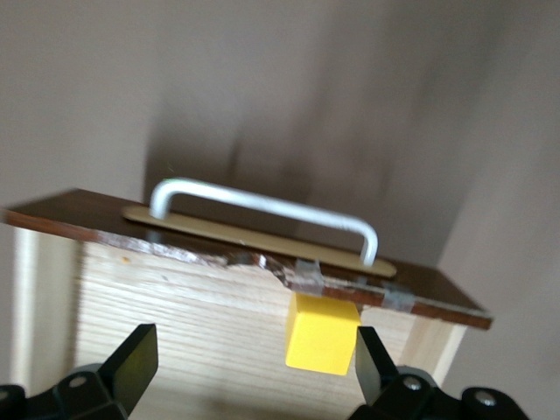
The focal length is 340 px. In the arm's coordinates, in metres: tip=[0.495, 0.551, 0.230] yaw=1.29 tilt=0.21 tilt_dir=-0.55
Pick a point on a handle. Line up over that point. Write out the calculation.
Handle: pixel (176, 185)
Going straight down, the gripper lands at: (271, 263)
Offset right in the image ≈ -0.067 m
Offset up in the image ≈ 0.051 m
Image right, in the arm's axes = (cos(yaw), sin(yaw)) = (cos(1.29), sin(1.29)) = (0.277, 0.961)
Image up, in the arm's axes = (-sin(yaw), cos(yaw)) = (-0.961, 0.277)
Move = offset right × image right + offset up × image up = -0.067 × (0.277, 0.961) + 0.051 × (-0.961, 0.277) = (-0.068, -0.050) m
Target = tip + move = (0.495, 0.551) + (-0.068, -0.050) = (0.427, 0.501) m
Distance to move = √((-0.068)² + (-0.050)²) = 0.084 m
Lined up to begin with (within 0.02 m)? 0.084 ≥ 0.02, so no
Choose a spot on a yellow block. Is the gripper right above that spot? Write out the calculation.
Yellow block: pixel (321, 327)
Going straight down, the gripper lands at: (271, 263)
Offset right in the image ≈ 0.036 m
Offset up in the image ≈ -0.051 m
Image right, in the arm's axes = (cos(yaw), sin(yaw)) = (cos(1.29), sin(1.29)) = (0.277, 0.961)
Image up, in the arm's axes = (-sin(yaw), cos(yaw)) = (-0.961, 0.277)
Move = offset right × image right + offset up × image up = 0.036 × (0.277, 0.961) + (-0.051) × (-0.961, 0.277) = (0.059, 0.020) m
Target = tip + move = (0.495, 0.551) + (0.059, 0.020) = (0.554, 0.571) m
Distance to move = √(0.059² + 0.020²) = 0.062 m
Lined up (within 0.02 m)? 0.062 ≥ 0.02, so no
